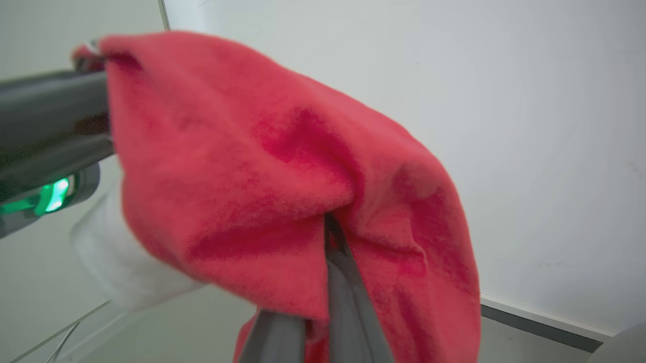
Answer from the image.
1. What's the additional depth of the surface at column 146, row 333 compared with the surface at column 411, row 79 (millimeters)?
165 millimeters
2. Say the depth of the surface at column 566, row 340. Measure in millimeters.
526 millimeters
3. What's the range from the camera to the surface at column 411, row 124 (millimeters)?
553 millimeters
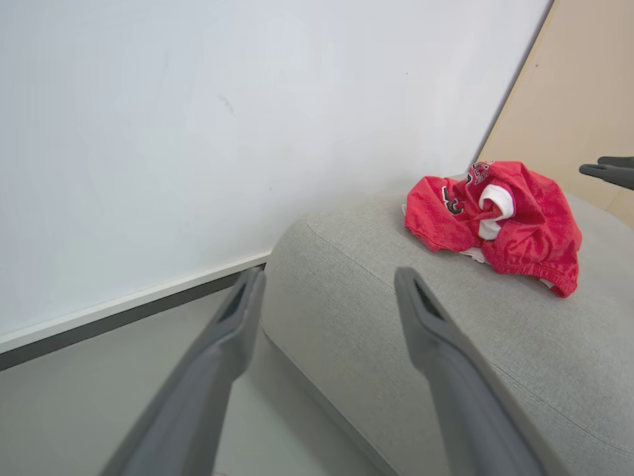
4. What's the additional depth of the beige panel near column 625, row 66 compared with the clothing near column 493, row 211 (millimeters)?
695 millimeters
5. Say the depth of the surface at column 391, row 201. Measure in millimeters.
585 millimeters
6. What's the range from the camera to the surface at column 358, row 293 (millimeters)?
434 millimeters
